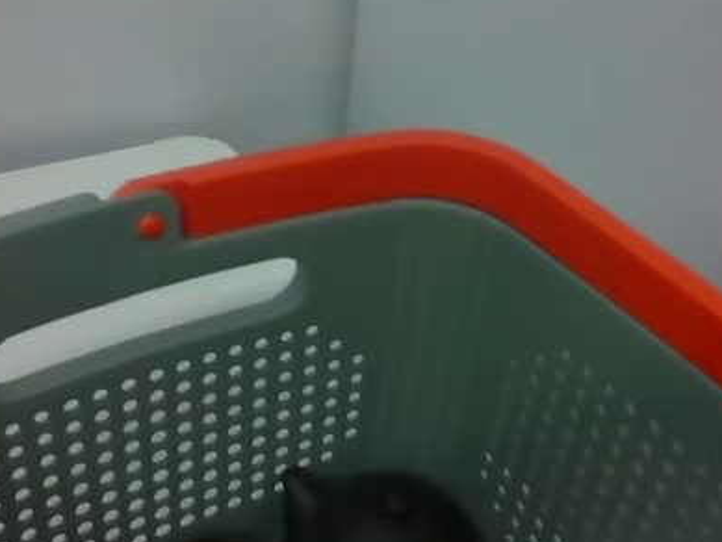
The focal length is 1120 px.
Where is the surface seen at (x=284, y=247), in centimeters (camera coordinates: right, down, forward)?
(-2.6, -0.8, 38.6)

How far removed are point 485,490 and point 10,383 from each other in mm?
202

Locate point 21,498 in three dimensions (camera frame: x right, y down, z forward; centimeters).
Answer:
(-11.5, 7.7, 38.9)

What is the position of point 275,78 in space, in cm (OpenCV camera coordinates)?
(-5.7, -12.8, 75.3)

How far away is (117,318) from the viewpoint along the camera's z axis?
58.0 centimetres

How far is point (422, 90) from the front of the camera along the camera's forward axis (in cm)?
69.9

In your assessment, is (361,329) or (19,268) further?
(361,329)

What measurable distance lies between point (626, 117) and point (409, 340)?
0.584 ft

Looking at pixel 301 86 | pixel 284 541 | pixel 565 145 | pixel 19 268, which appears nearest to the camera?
pixel 19 268

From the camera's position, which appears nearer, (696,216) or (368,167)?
(368,167)

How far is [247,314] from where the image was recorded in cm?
40.7

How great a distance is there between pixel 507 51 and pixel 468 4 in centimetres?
4.2

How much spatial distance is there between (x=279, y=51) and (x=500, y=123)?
181 mm

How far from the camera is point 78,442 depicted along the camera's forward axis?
39.0cm

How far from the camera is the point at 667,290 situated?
35.8cm

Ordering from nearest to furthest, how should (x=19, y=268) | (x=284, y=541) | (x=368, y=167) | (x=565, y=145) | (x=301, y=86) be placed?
(x=19, y=268), (x=368, y=167), (x=284, y=541), (x=565, y=145), (x=301, y=86)

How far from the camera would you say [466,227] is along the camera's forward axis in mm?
410

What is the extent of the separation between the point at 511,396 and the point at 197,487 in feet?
0.415

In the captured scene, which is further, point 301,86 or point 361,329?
point 301,86

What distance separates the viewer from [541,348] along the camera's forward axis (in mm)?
412

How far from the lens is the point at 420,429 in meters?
0.473

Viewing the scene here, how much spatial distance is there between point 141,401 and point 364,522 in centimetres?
10.5

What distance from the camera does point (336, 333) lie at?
42.3cm
